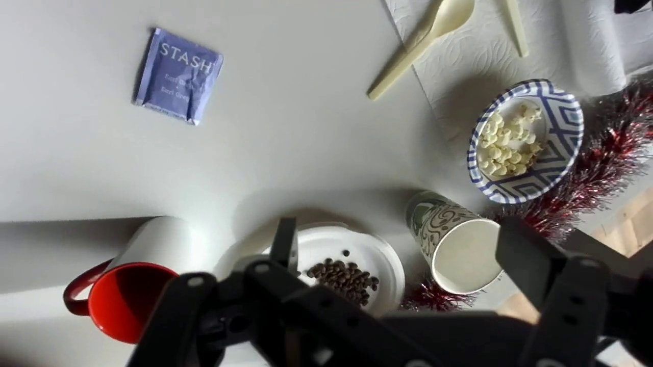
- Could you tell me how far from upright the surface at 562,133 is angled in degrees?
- 26°
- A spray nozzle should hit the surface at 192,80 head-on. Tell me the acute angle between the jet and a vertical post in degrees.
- 2°
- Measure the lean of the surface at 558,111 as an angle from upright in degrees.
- 31°
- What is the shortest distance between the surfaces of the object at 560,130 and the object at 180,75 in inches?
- 10.6 inches
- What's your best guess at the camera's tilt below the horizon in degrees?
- 66°
